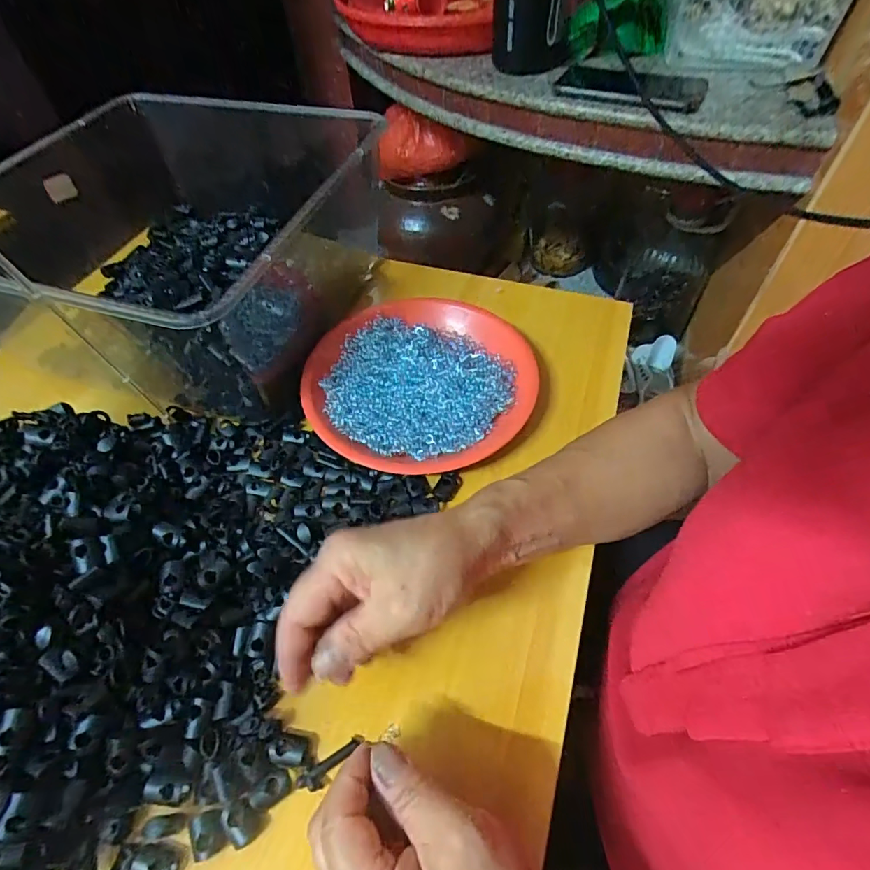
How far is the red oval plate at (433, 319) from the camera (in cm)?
41.2
